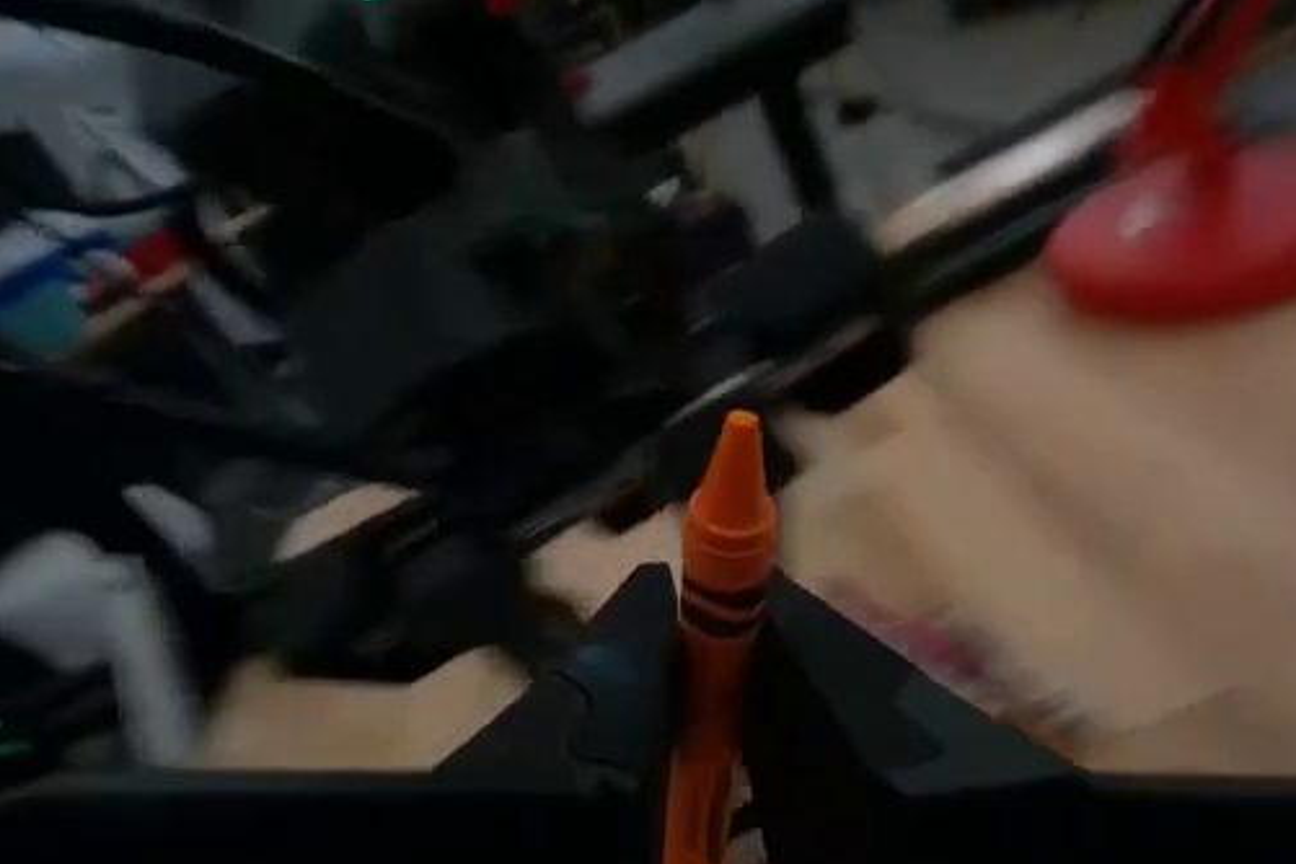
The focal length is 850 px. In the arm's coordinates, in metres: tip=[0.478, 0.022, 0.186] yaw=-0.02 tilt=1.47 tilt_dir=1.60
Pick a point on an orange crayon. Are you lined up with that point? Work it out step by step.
Orange crayon: at (715, 624)
Where the gripper would land if it went straight down: below the picture
Gap right in the picture ≈ 0.003 m
Gap up in the picture ≈ -0.021 m, after correcting for the viewing angle (in raw pixels, the point is above the landing spot)
Picture right, in the arm's axes = (cos(yaw), sin(yaw)) = (cos(-0.02), sin(-0.02)) = (1.000, -0.020)
Picture up, in the arm's axes = (-sin(yaw), cos(yaw)) = (0.020, 1.000)
Move = gap right × picture right + gap up × picture up = 0.003 × (1.000, -0.020) + (-0.021) × (0.020, 1.000) = (0.003, -0.021) m
New position = tip + move = (0.478, 0.022) + (0.003, -0.021) = (0.481, 0.001) m
Distance to move = √(0.003² + (-0.021)²) = 0.021 m
Lined up (within 0.02 m)? 0.021 ≥ 0.02, so no
